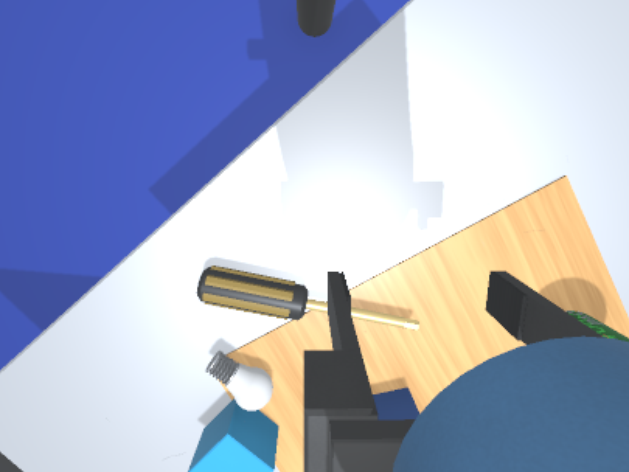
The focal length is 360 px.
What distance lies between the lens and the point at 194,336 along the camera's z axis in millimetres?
265

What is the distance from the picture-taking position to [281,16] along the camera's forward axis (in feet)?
2.963

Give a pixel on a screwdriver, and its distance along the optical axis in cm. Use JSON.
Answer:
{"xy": [274, 297], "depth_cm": 23.2}

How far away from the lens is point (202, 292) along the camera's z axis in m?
0.230

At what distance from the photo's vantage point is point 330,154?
0.237 metres

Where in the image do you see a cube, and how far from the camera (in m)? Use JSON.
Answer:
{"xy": [235, 452], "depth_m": 0.238}

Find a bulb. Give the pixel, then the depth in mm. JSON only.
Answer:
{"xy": [243, 381], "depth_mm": 247}

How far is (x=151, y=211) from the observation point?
3.328 ft

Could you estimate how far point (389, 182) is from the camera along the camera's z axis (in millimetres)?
242

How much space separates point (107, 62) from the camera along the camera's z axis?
919 millimetres
